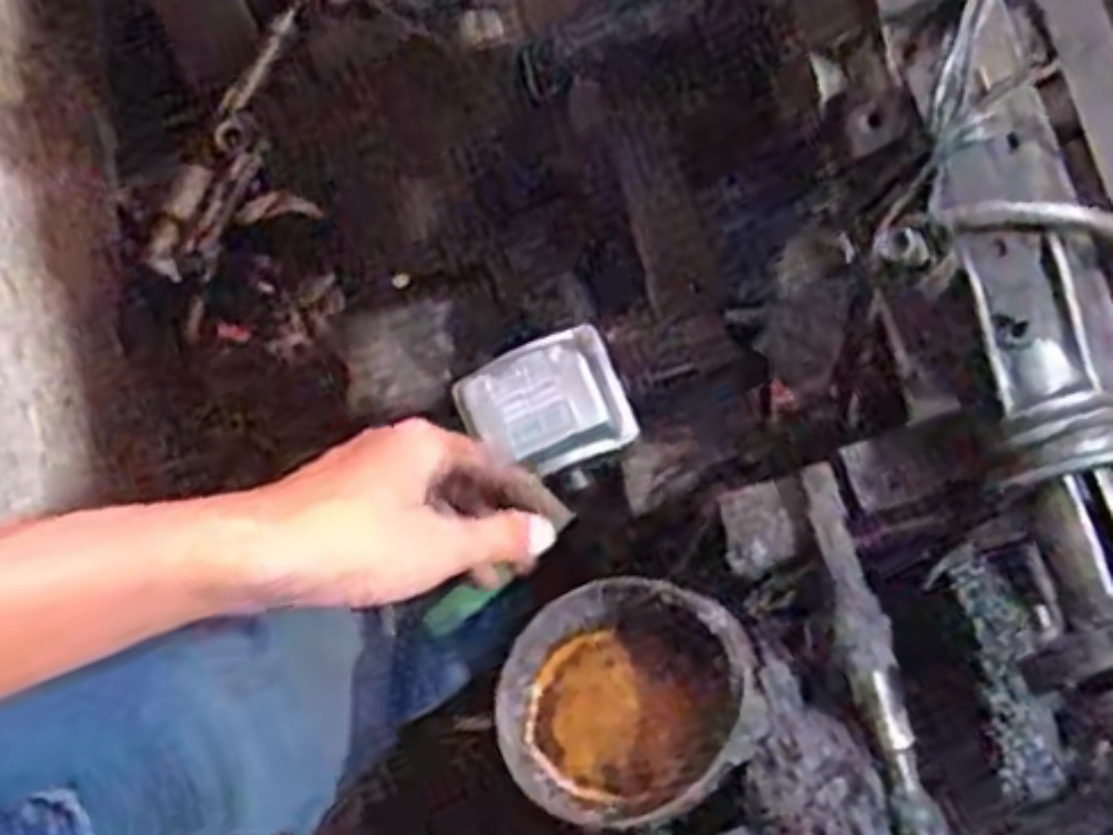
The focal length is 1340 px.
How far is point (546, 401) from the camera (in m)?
0.712
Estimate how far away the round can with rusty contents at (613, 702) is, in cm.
65.4
